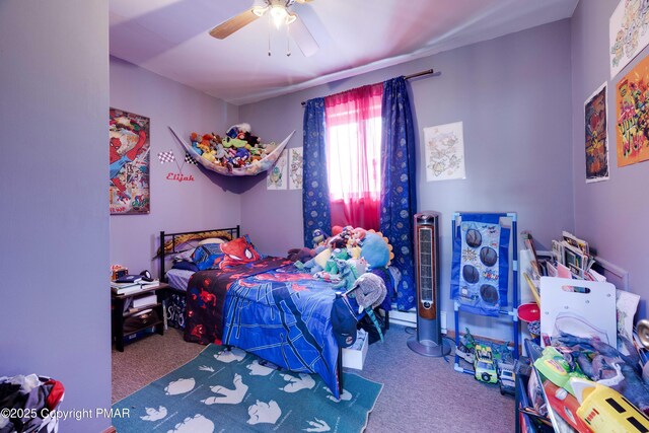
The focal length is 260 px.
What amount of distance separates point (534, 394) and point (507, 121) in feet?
7.03

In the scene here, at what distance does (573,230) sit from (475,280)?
88 centimetres

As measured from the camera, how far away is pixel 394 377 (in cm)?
199

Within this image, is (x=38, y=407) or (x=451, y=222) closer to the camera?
(x=38, y=407)

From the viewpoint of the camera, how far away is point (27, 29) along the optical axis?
1046 millimetres

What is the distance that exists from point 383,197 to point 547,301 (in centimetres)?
167

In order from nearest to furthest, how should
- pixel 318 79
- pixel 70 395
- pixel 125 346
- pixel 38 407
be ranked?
pixel 38 407 → pixel 70 395 → pixel 125 346 → pixel 318 79

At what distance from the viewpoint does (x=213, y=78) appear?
3.10 meters

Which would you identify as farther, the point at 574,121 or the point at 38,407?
the point at 574,121

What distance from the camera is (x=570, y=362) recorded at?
998 mm

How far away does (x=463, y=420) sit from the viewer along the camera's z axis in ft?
5.19

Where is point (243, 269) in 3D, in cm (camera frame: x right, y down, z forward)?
(-86, 56, 281)

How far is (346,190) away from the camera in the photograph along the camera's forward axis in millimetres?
3078

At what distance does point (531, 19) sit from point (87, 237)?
3396 millimetres

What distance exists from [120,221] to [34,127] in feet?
6.38

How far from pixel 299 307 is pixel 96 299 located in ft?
3.83

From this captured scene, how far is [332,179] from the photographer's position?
10.4ft

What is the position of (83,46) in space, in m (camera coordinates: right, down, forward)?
(-1.10, -0.78, 1.20)

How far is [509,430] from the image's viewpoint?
4.91 feet

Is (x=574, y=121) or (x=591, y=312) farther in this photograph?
(x=574, y=121)

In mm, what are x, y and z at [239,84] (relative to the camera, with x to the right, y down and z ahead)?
(-1053, -1639, 3270)

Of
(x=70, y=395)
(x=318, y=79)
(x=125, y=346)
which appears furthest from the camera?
(x=318, y=79)

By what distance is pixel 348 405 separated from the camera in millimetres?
1698
